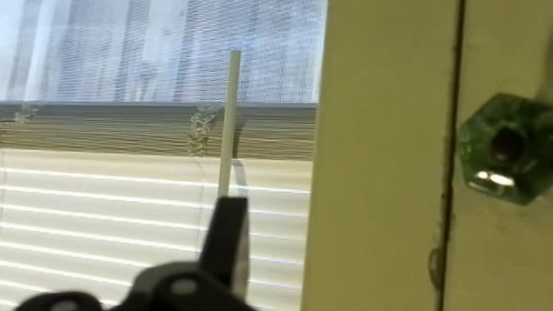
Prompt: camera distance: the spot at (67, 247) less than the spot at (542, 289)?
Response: no

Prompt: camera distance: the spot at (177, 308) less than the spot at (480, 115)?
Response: yes

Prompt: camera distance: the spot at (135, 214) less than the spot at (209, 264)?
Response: no

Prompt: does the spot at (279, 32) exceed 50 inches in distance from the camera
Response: no

